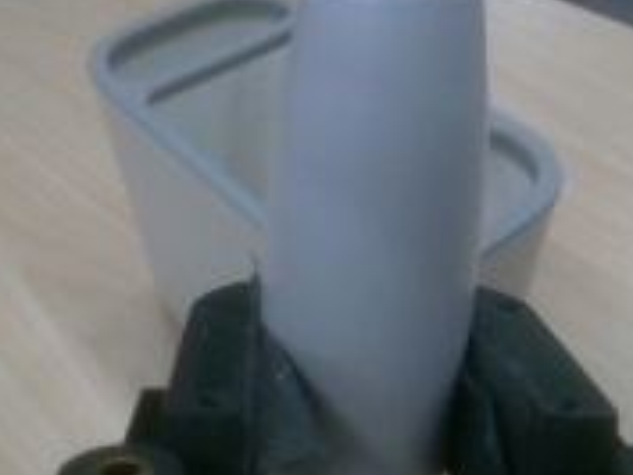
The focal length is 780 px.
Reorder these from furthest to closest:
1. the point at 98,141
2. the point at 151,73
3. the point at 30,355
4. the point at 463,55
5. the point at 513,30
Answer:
the point at 513,30, the point at 98,141, the point at 30,355, the point at 151,73, the point at 463,55

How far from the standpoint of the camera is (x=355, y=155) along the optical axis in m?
0.079

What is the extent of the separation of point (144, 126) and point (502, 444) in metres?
0.167

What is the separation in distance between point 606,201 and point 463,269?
0.302m

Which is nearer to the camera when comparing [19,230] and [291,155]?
[291,155]

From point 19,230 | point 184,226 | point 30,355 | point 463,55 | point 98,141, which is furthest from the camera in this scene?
point 98,141

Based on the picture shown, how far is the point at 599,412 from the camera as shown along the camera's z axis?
7.4 centimetres

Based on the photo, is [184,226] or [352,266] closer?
[352,266]

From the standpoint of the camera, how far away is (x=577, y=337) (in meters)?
0.309

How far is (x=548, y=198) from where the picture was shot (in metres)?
0.196

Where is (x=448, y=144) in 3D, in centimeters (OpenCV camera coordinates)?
(1.3, -0.9, 8.0)

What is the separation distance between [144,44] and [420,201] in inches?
8.13

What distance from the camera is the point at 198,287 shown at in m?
0.268

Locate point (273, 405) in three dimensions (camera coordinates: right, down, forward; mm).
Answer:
(-5, 19, 86)

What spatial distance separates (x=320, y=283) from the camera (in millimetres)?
84

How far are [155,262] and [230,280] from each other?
77 mm

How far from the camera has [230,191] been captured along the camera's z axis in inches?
7.98

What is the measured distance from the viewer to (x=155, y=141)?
22.1cm

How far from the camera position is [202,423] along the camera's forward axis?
0.071 m

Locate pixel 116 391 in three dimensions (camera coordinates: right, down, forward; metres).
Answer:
(-0.078, 0.060, 0.294)

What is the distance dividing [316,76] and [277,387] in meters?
0.034

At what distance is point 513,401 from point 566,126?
1.146 ft

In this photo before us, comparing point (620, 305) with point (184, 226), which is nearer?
point (184, 226)
